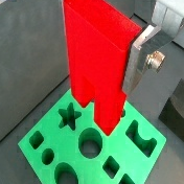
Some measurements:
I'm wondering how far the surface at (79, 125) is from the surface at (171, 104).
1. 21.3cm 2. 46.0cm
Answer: 1
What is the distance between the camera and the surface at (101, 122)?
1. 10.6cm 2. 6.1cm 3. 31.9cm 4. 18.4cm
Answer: 4
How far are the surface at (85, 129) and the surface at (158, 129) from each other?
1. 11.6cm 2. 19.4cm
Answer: 2
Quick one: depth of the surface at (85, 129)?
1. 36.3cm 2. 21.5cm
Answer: 1
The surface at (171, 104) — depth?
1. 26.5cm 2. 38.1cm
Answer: 2
